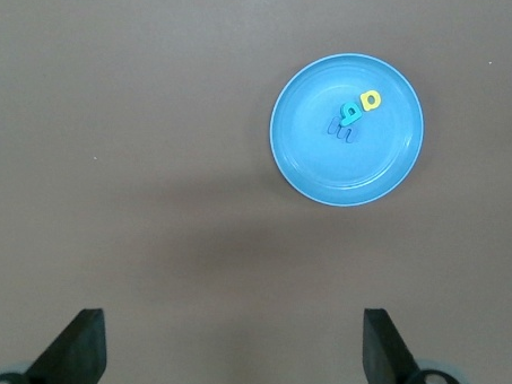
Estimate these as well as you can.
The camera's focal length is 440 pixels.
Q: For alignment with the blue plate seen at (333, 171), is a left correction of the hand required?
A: Nope
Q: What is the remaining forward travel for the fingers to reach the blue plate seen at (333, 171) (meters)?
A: 0.423 m
